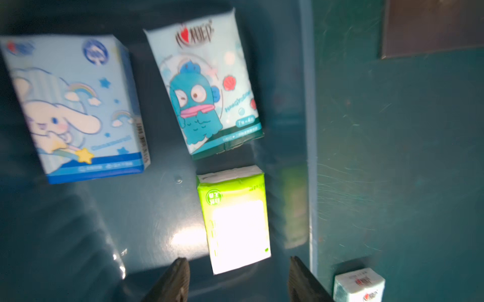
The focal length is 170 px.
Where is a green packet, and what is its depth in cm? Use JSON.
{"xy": [231, 190], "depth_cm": 12.8}
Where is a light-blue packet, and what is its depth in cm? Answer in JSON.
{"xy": [71, 73], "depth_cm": 8.9}
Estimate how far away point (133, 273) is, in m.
0.154
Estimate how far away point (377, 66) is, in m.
0.157
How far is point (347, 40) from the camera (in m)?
0.145
